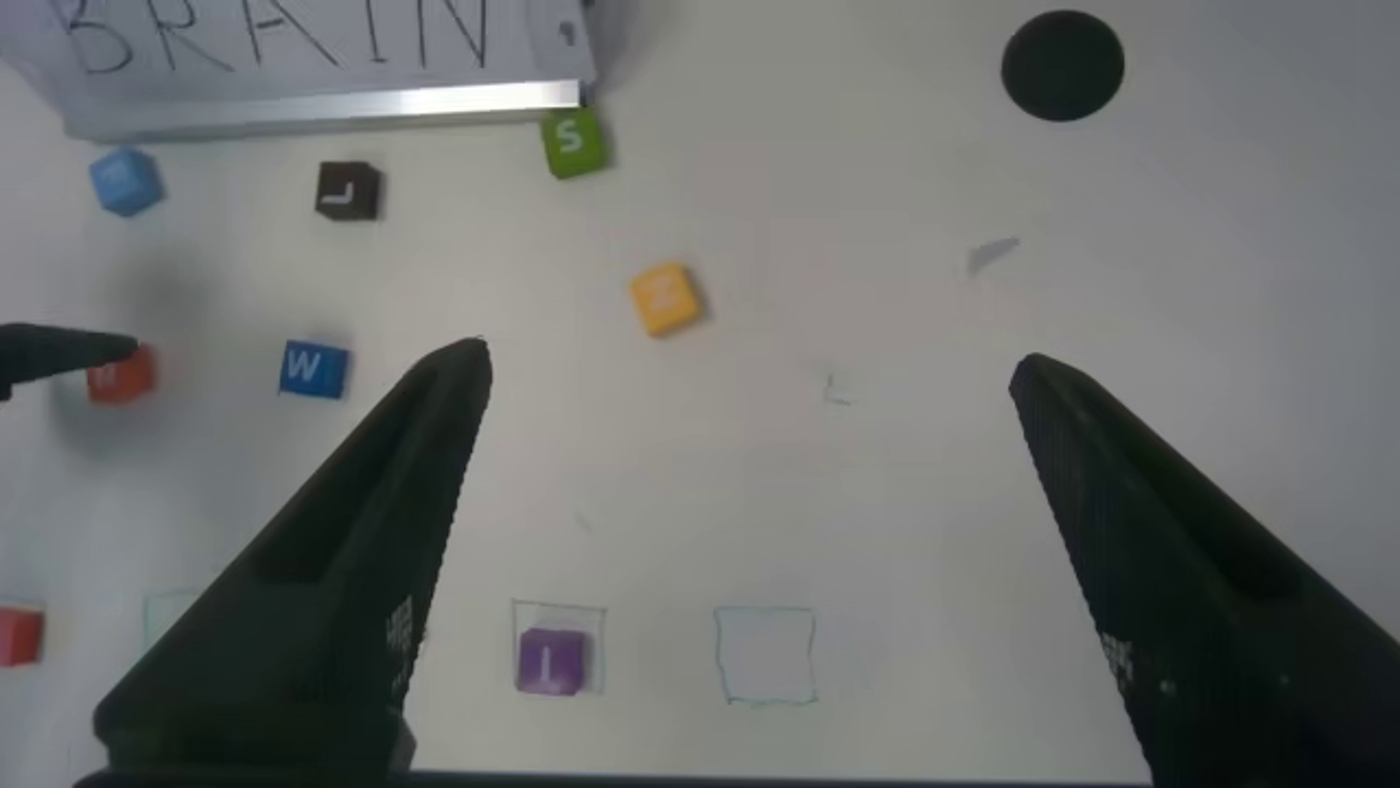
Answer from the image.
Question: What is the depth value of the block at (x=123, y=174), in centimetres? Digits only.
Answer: 42.1

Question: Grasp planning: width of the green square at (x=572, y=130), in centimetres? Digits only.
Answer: 3.1

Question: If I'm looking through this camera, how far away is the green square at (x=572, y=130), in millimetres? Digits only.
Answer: 379

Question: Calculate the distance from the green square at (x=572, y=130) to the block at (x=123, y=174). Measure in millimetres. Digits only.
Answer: 280

